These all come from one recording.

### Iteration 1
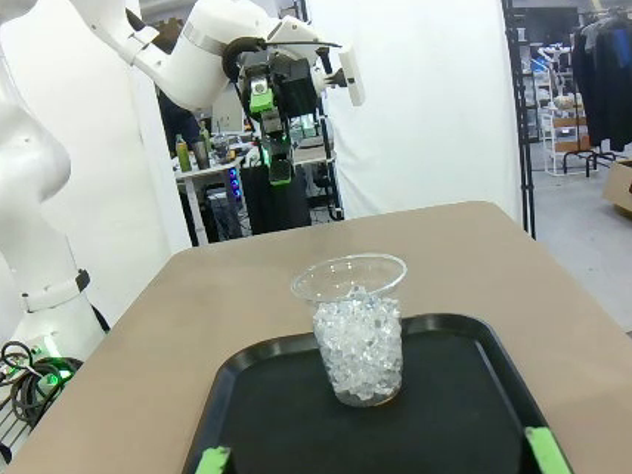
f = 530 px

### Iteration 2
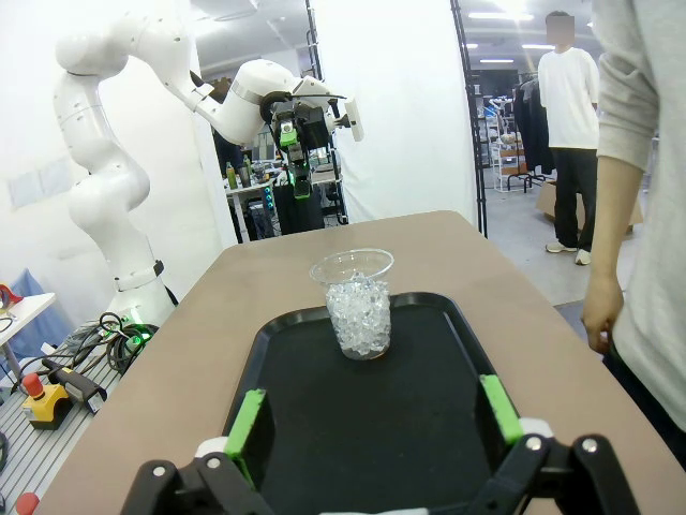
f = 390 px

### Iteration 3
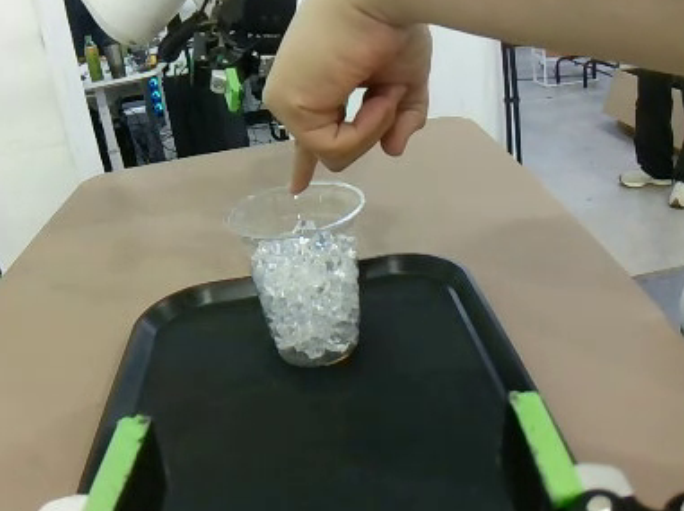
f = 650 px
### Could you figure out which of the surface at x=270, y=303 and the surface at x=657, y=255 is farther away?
the surface at x=657, y=255

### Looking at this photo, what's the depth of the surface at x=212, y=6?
0.59 meters

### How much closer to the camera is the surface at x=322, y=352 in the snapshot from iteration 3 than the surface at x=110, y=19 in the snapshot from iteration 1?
0.29 meters

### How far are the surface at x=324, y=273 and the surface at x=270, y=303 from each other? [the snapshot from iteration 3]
0.04 meters

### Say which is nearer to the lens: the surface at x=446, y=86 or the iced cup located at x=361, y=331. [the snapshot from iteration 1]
the iced cup located at x=361, y=331

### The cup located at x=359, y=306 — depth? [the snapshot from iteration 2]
0.40 meters

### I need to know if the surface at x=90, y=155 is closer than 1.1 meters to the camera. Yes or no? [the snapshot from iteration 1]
no

